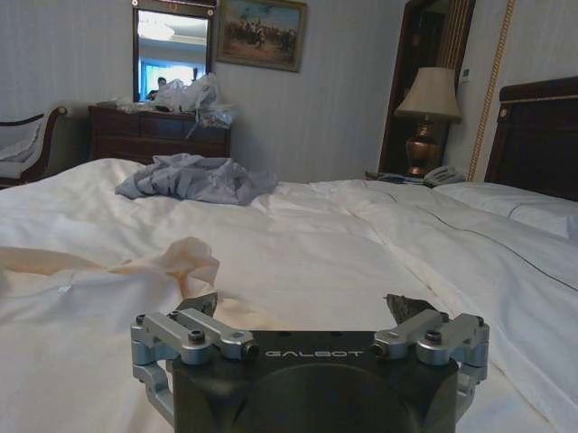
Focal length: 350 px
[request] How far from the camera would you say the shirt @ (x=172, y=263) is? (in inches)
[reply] 19.2 inches
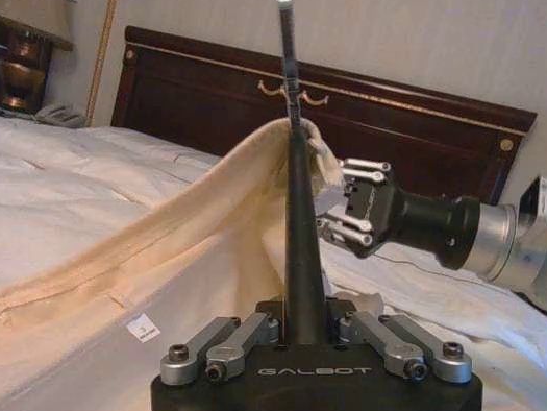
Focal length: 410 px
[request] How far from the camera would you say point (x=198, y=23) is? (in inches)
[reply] 82.4 inches
